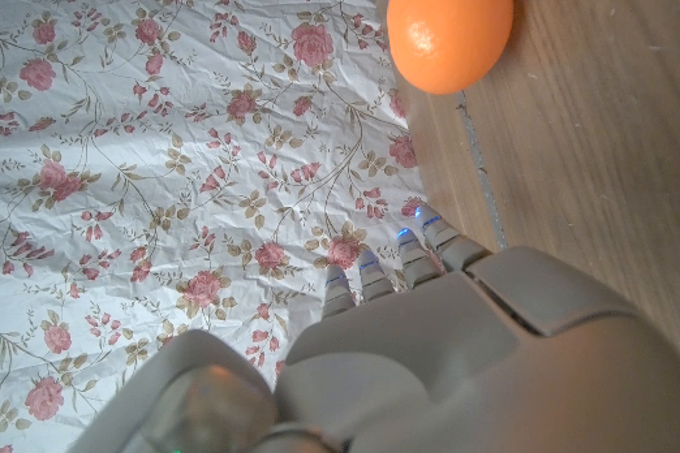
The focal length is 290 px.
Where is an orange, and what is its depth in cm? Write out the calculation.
Location: (450, 18)
Edges: (390, 39), (507, 39)
Span in pixels = 507 - 390 = 117 px
True span ≈ 6.6 cm
Depth = focal length * true span / span in pixels = 290 * 6.6 / 117 = 16.4 cm
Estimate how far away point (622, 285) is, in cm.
14.2
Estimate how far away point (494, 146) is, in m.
0.236
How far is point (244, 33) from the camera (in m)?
0.578
